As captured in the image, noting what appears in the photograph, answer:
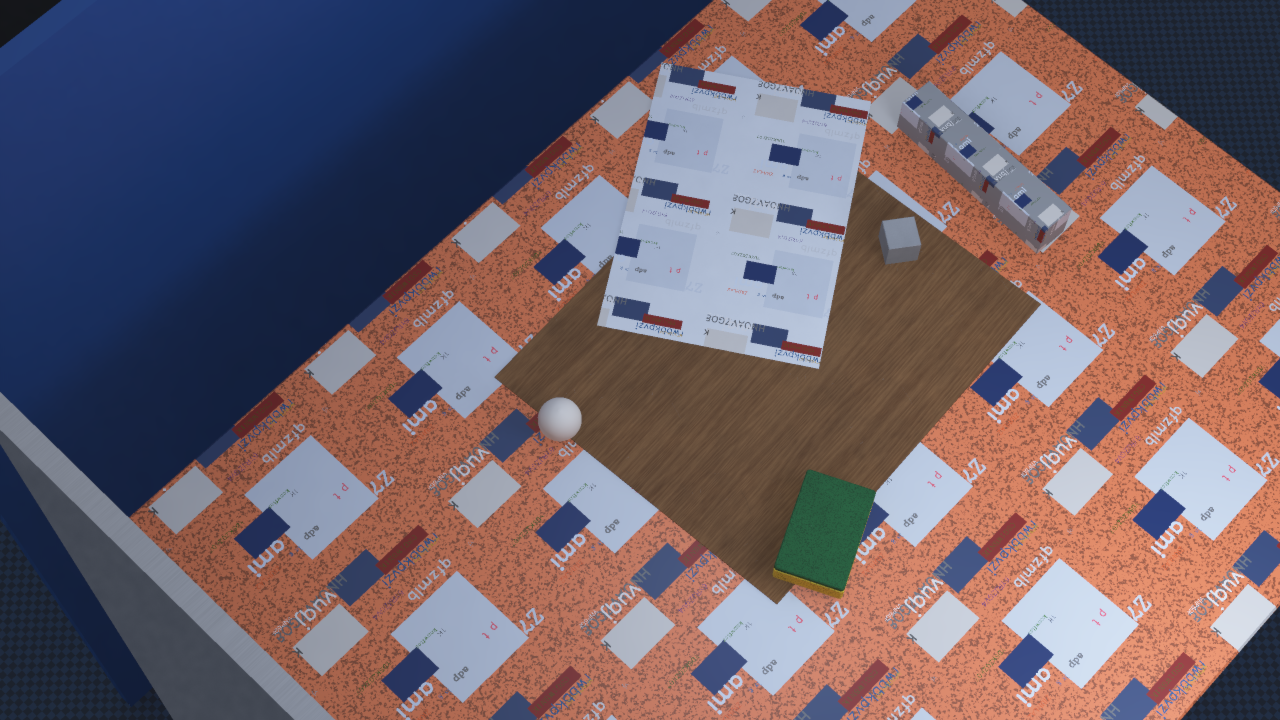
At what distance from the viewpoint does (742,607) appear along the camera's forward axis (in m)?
1.944

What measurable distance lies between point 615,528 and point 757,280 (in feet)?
0.928

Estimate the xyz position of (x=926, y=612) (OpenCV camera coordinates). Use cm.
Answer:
(25.2, 22.2, 194.4)

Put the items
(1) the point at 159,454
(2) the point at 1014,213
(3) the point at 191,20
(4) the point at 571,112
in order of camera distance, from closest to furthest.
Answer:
(3) the point at 191,20, (2) the point at 1014,213, (1) the point at 159,454, (4) the point at 571,112

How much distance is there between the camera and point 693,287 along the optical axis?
6.816ft

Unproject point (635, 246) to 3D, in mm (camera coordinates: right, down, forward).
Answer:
(-4, -108, 2096)

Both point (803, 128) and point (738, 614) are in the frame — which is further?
point (803, 128)

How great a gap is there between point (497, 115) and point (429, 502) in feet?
2.083

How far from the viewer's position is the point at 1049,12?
3272mm

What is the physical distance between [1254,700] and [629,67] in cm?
113.2

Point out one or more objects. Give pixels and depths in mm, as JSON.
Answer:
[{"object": "sponge", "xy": [824, 534], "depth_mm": 1945}, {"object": "ball", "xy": [559, 419], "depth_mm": 1976}]

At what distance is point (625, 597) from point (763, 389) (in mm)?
238

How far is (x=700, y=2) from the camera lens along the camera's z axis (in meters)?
2.706

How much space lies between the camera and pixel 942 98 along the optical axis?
83.42 inches

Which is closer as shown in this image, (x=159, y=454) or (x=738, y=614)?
(x=738, y=614)

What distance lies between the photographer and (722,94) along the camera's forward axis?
2.170 meters

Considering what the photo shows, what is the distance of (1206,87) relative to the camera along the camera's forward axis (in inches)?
126.75

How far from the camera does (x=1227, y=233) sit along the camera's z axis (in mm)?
2112
